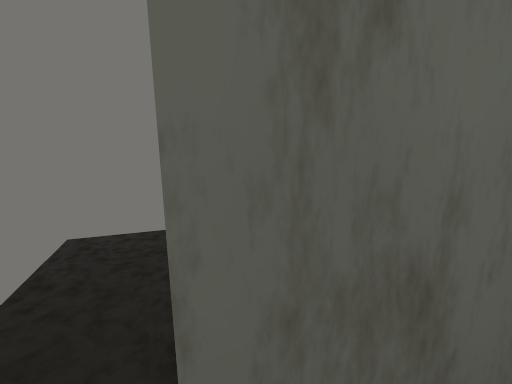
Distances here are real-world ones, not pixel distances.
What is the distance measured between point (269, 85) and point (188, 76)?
0.23 meters

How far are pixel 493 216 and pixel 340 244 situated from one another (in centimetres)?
73.3

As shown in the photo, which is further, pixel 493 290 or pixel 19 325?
pixel 19 325

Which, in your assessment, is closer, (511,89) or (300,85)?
(300,85)

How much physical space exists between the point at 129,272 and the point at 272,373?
362.0cm

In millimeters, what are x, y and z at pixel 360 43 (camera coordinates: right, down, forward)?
(325, -462, 878)

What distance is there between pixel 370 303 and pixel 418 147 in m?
0.61

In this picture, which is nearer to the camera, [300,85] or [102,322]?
[300,85]

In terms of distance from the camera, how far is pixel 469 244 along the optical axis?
3.883ft

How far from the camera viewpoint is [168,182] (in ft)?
2.62

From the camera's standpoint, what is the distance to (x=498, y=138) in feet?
3.66

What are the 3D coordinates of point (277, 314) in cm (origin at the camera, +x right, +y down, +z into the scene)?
(7.5, 42.7, 98.4)

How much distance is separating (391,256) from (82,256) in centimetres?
497.1

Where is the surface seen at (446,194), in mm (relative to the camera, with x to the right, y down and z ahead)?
(739, 10, 1095)

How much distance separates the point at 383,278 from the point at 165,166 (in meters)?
0.90

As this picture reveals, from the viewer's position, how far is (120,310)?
3.19 meters

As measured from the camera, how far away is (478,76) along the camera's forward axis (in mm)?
1029

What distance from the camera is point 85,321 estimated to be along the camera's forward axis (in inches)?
118.53

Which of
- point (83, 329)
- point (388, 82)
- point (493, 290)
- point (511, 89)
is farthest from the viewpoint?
point (83, 329)

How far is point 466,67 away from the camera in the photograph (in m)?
1.01

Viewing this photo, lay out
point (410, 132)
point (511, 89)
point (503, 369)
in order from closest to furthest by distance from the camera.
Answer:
1. point (410, 132)
2. point (511, 89)
3. point (503, 369)

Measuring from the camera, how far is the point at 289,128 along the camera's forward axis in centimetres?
86.7

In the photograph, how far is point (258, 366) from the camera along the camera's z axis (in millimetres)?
1004
